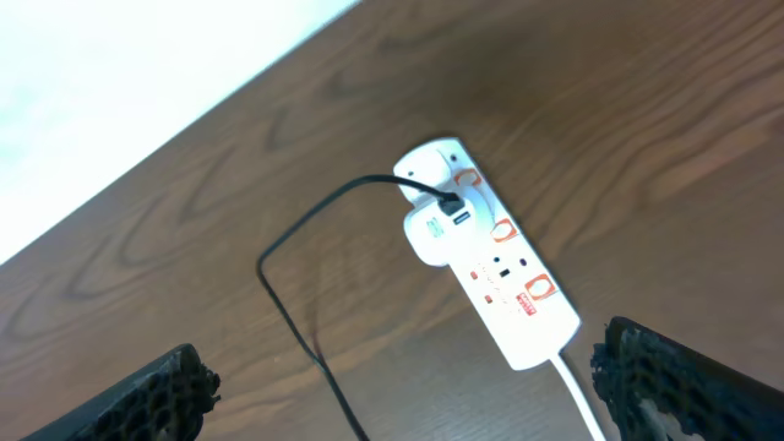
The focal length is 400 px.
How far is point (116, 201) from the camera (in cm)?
50.8
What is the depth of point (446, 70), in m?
0.404
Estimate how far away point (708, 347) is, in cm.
29.5
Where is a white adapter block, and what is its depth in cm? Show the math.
Location: (472, 240)
Opposite edges: (408, 153), (549, 357)
Span in pixels = √((549 - 408)² + (357 - 153)²) = 248 px
Physical span ≈ 20.7 cm
Depth = focal length · physical span / span in pixels = 400 · 20.7 / 248 = 33.4 cm
